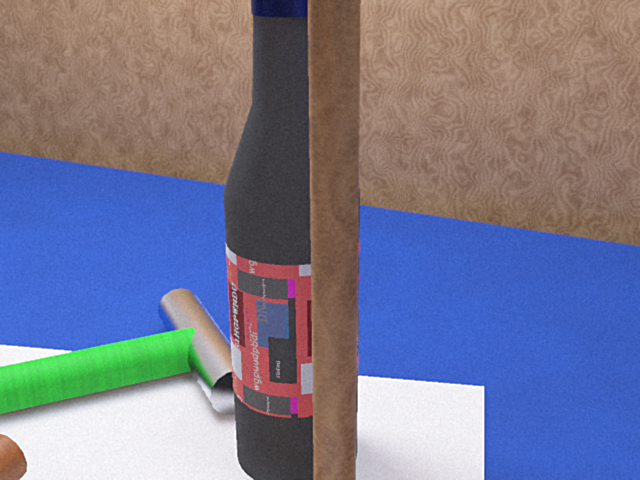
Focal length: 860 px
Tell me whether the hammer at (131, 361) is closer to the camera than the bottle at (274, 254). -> No.
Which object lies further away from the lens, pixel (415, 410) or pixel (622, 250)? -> Pixel (622, 250).
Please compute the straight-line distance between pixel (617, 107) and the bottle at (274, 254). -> 41.6 centimetres.
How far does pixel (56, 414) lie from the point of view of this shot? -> 46.3 centimetres.
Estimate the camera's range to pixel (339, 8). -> 27.3 centimetres.
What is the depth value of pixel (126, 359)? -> 47.5 centimetres.
